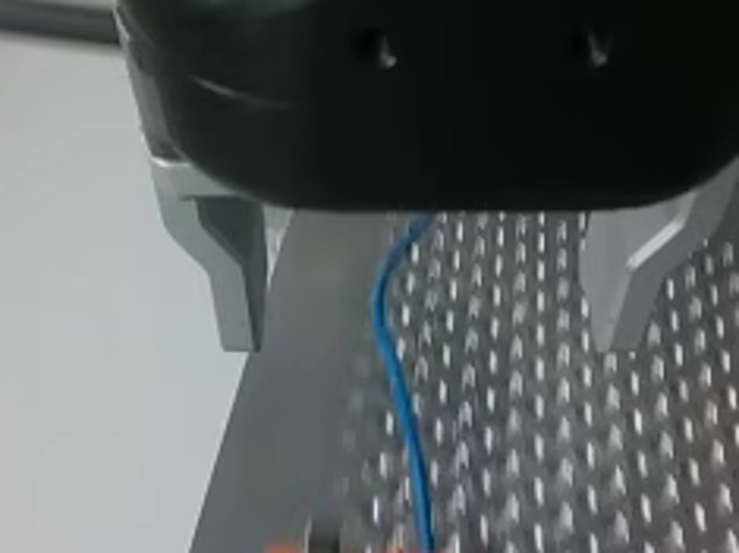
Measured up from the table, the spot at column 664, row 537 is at 0.0 cm.
